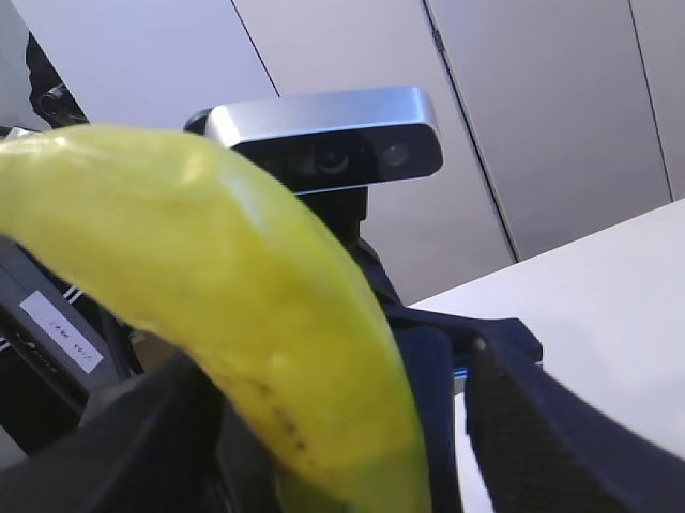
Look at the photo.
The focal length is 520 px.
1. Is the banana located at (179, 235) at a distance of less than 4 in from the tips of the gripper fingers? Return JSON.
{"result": true}
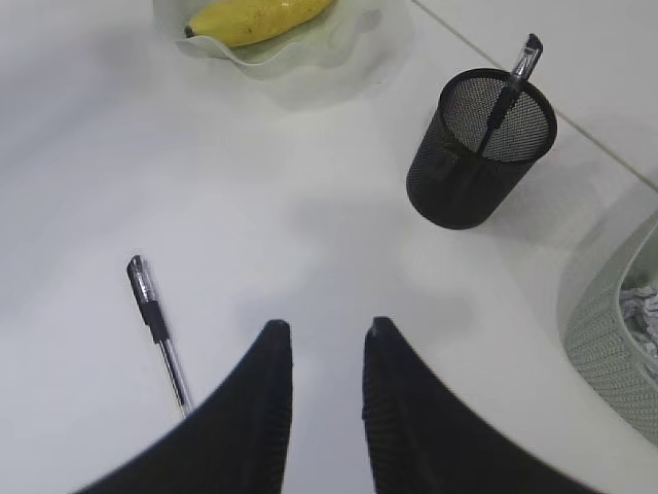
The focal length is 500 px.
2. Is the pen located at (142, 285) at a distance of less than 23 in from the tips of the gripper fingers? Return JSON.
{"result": true}
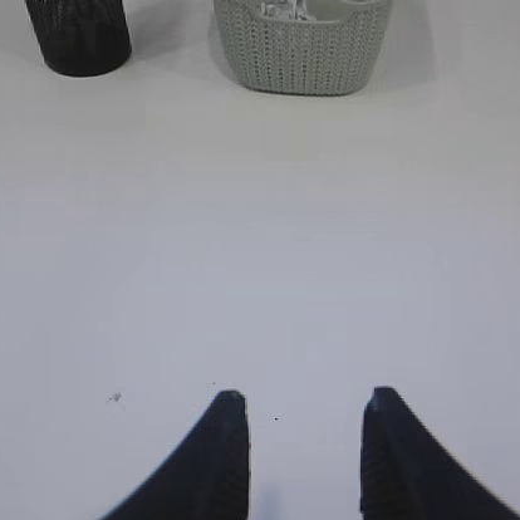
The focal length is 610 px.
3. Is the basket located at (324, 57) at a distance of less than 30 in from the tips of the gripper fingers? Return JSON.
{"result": true}
